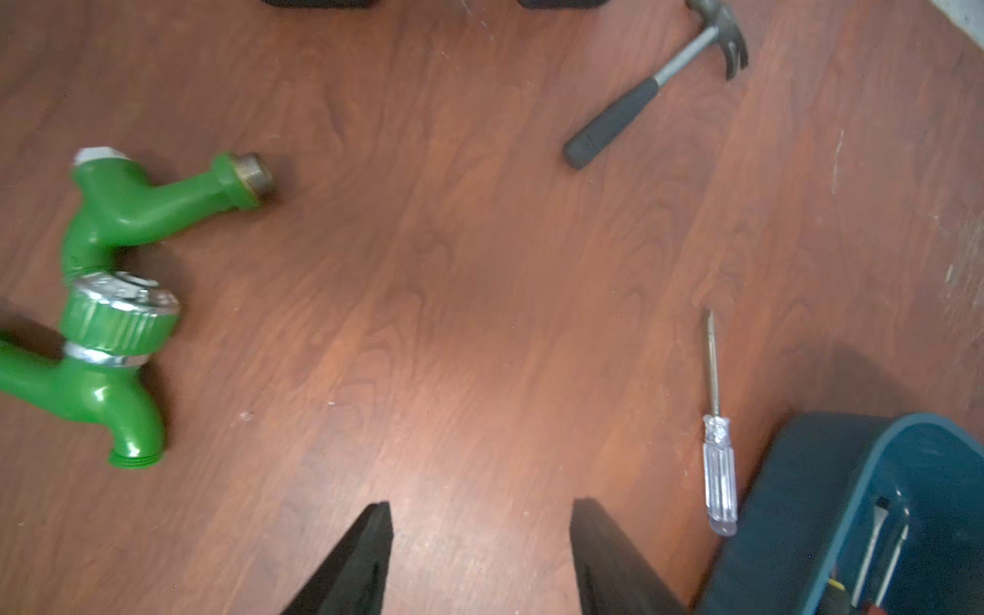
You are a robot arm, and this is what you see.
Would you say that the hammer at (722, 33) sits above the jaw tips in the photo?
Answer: yes
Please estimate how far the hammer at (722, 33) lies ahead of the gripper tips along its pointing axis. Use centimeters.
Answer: 25.9 centimeters
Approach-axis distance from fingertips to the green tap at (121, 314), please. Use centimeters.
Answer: 7.8 centimeters
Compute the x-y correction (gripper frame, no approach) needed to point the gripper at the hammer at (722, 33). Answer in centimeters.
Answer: 17.9 centimeters right and 14.6 centimeters up
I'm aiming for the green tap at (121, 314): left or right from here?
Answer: left
